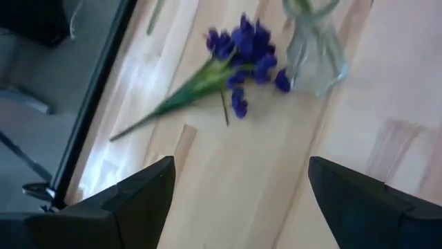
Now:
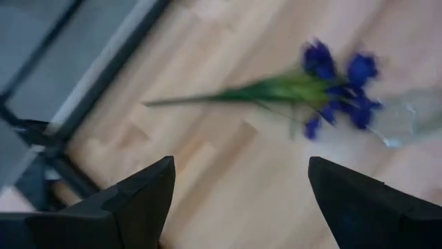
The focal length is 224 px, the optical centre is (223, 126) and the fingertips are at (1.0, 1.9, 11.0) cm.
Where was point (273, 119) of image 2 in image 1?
[209, 113]
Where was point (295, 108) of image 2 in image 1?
[223, 96]
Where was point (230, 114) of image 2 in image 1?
[173, 122]
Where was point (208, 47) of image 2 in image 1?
[145, 76]
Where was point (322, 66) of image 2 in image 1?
[223, 48]
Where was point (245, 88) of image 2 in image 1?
[174, 95]
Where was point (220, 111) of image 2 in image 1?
[166, 123]
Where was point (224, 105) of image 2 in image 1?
[168, 116]
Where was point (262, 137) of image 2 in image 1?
[203, 132]
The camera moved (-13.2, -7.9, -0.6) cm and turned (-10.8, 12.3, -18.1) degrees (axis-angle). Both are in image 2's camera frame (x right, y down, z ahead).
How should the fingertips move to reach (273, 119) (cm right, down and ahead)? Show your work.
Same point in image 1: (209, 113)
Lens distortion: small
With the camera's turn undone = (209, 113) rotated by (10.8, -12.3, 18.1) degrees = (171, 57)
Parallax in x = 171 - 273 = -102 px
Pixels from centre = 171 - 223 = -52 px
Depth = (focal length × move right - pixels from centre × move ahead) / parallax = (224 × (-13.2) - (-52) × (-0.6)) / (-102) = (-2956.8 - 31.2) / (-102) = -2988 / (-102) = 29.3 cm
Right of the camera = (x - centre x) × depth / focal length = (273 - 223) × 29.3 / 224 = 6.5 cm
Down from the camera = (y - centre y) × depth / focal length = (119 - 126) × 29.3 / 224 = -0.9 cm
Offset = (right, down, depth) - fingertips = (6.5, -0.9, 29.3) - (1.0, 1.9, 11.0) = (5.5, -2.8, 18.3) cm
Between the fingers? no
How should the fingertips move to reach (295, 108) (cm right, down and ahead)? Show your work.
Same point in image 1: (223, 96)
Lens distortion: small
With the camera's turn undone = (223, 96) rotated by (10.8, -12.3, 18.1) degrees = (191, 45)
Parallax in x = 191 - 295 = -104 px
Pixels from centre = 191 - 223 = -32 px
Depth = (focal length × move right - pixels from centre × move ahead) / parallax = (224 × (-13.2) - (-32) × (-0.6)) / (-104) = (-2956.8 - 19.2) / (-104) = -2976 / (-104) = 28.6 cm
Right of the camera = (x - centre x) × depth / focal length = (295 - 223) × 28.6 / 224 = 9.2 cm
Down from the camera = (y - centre y) × depth / focal length = (108 - 126) × 28.6 / 224 = -2.3 cm
Offset = (right, down, depth) - fingertips = (9.2, -2.3, 28.6) - (1.0, 1.9, 11.0) = (8.2, -4.2, 17.6) cm
Between the fingers? no
